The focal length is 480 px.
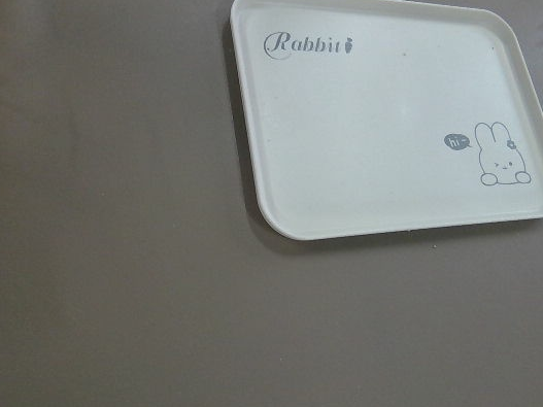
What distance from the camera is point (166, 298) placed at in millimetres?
316

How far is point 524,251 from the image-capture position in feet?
1.404

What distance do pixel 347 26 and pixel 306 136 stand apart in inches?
4.94

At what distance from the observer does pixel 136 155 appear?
33.7 cm

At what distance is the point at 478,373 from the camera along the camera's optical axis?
0.377 m

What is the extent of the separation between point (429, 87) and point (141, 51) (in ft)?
0.857

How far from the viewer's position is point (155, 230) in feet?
1.072

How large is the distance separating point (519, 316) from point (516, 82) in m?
0.237

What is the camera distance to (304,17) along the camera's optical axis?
1.384ft

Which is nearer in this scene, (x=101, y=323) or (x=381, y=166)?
(x=101, y=323)

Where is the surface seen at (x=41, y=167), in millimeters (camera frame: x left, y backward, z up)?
(152, -314, 24)

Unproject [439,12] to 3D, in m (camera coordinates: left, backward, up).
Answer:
(-0.168, -0.476, 0.191)

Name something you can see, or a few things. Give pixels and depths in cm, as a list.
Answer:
- cream tray (398, 115): 42.5 cm

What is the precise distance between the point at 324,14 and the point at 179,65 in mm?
148

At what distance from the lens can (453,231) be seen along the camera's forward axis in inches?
16.12

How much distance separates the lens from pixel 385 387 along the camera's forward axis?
0.348 m

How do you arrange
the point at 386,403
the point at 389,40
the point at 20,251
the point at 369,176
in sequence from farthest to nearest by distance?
the point at 389,40 > the point at 369,176 > the point at 386,403 > the point at 20,251

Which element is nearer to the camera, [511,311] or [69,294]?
[69,294]
